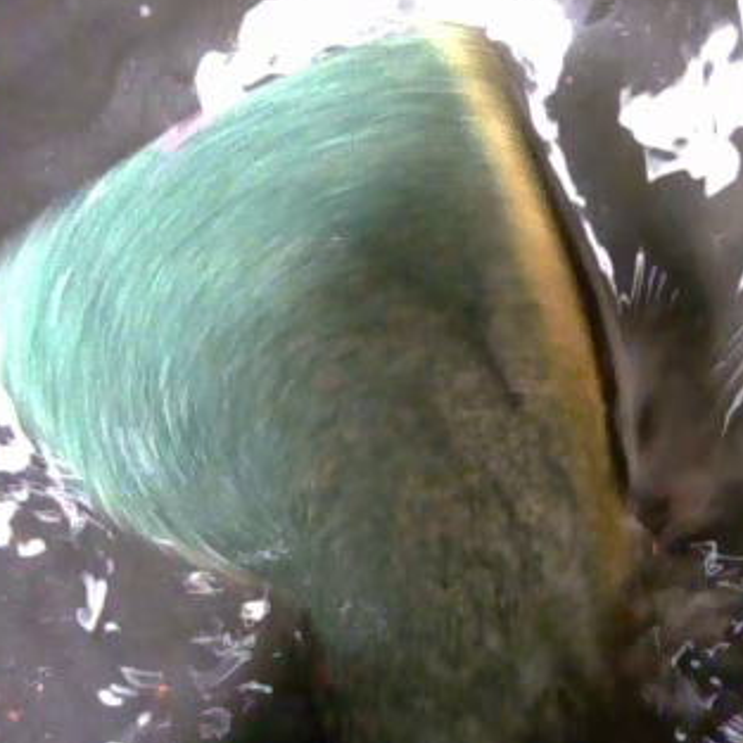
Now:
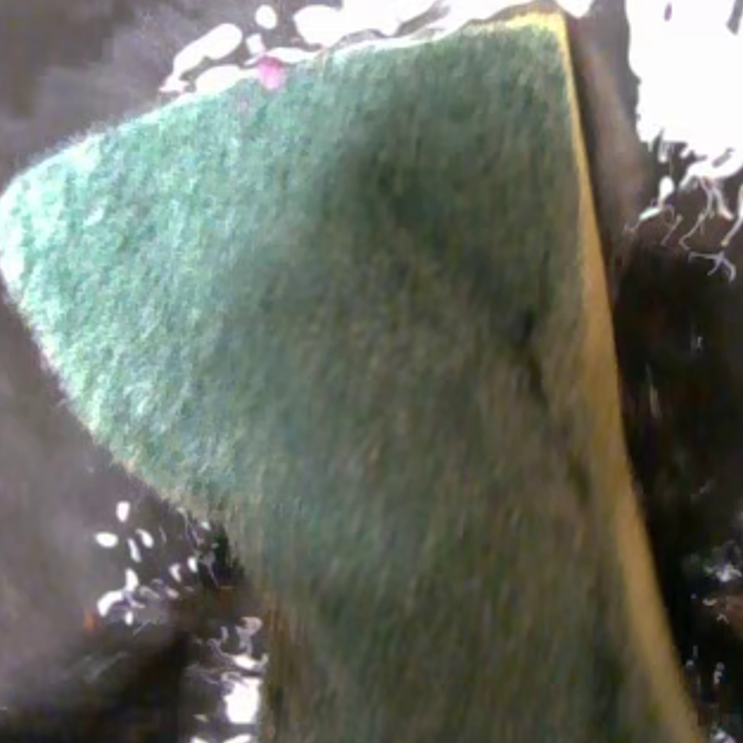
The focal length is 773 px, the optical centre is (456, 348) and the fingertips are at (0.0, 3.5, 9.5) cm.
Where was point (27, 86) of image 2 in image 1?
[25, 163]
